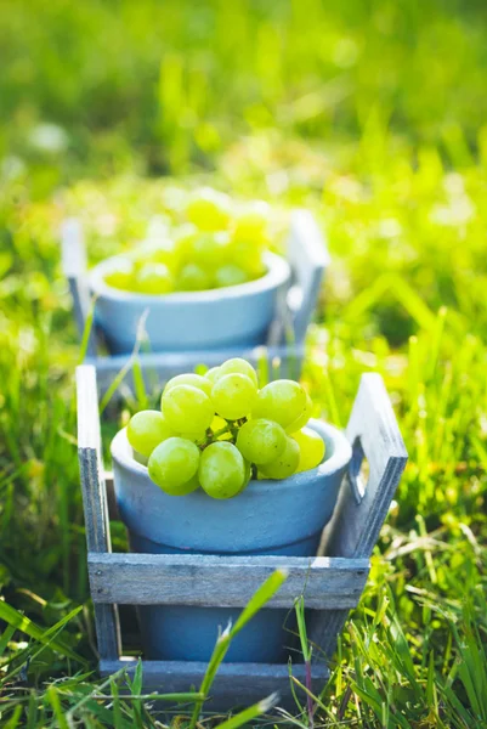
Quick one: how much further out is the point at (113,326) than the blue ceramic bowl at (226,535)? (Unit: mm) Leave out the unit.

184

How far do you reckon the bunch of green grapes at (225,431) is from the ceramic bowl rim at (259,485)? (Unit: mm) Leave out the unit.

28

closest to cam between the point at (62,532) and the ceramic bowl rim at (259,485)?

ceramic bowl rim at (259,485)

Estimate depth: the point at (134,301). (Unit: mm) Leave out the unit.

697

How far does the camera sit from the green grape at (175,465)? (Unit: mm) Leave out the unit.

504

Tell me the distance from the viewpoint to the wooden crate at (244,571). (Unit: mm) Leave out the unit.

525

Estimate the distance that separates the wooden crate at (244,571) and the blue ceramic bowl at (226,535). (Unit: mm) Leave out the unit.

18

